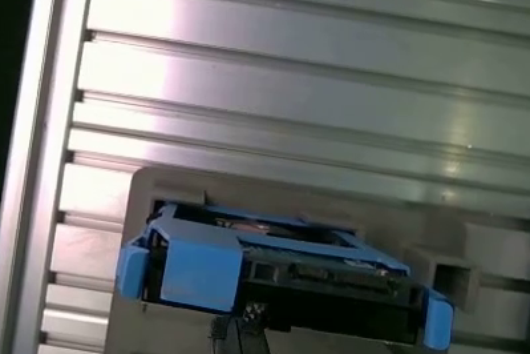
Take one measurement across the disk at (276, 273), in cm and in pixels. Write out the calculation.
Real size ≈ 11.6 cm
Endpoints: (121, 248), (450, 301)
Apparent size = √((450 - 121)² + (301 - 248)²) = 333 px
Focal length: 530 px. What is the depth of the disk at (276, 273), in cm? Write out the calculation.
Distance from the camera = focal length × real size / apparent size = 530 × 11.6 / 333 = 18.5 cm
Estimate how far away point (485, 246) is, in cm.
34.2
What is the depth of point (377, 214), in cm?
33.8
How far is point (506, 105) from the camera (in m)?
0.34
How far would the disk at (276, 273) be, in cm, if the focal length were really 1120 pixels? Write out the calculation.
Distance from the camera = focal length × real size / apparent size = 1120 × 11.6 / 333 = 39.0 cm
